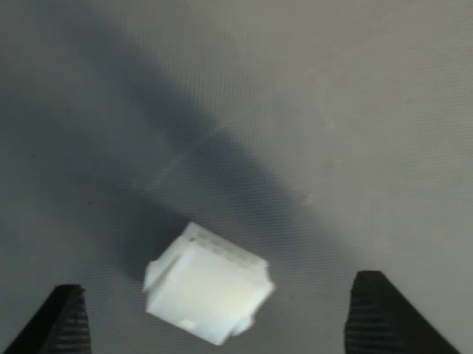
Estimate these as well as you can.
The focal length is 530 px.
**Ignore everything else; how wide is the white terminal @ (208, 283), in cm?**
2.9

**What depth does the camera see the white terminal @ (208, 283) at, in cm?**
13.4

